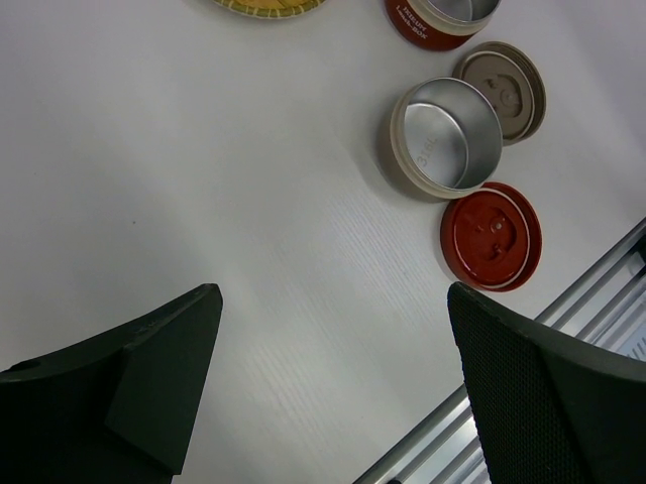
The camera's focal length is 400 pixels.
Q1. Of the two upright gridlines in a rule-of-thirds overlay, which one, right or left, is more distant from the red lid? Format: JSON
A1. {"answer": "left"}

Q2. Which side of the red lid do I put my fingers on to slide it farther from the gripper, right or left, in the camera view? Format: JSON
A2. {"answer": "left"}

